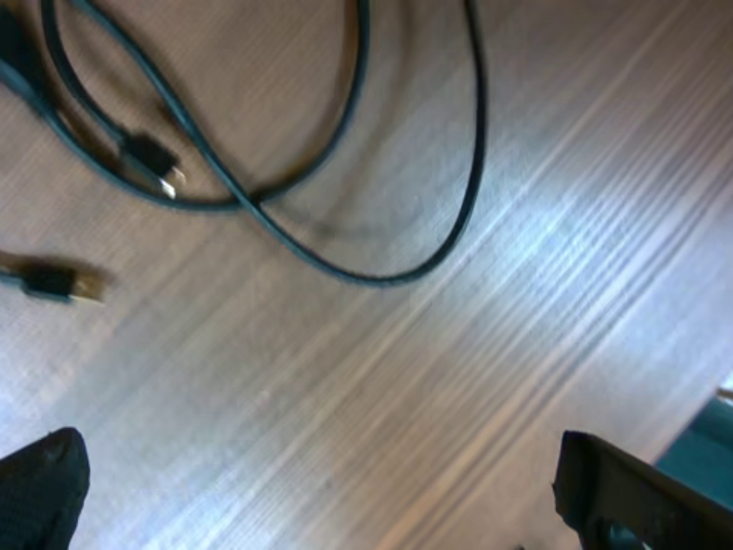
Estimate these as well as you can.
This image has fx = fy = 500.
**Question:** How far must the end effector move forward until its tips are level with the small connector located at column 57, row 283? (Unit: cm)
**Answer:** 12.6 cm

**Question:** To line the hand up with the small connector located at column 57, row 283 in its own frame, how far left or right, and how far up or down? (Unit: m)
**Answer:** Left 0.123 m; down 0.024 m

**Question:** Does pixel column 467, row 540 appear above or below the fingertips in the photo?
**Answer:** Below

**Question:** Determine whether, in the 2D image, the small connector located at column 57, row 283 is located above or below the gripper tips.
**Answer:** Above

